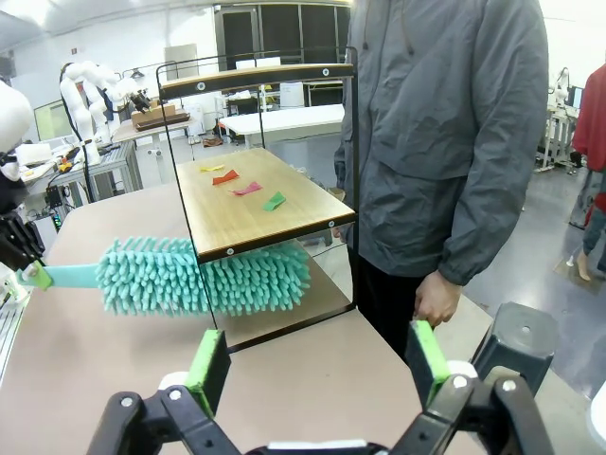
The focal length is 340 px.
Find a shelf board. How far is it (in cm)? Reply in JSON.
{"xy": [225, 222], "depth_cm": 43.5}
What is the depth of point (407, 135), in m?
0.487
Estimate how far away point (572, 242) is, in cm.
204.4
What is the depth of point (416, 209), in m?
0.538
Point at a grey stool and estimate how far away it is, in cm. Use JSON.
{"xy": [518, 343], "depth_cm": 90.4}
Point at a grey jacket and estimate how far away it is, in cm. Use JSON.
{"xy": [453, 82], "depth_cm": 41.8}
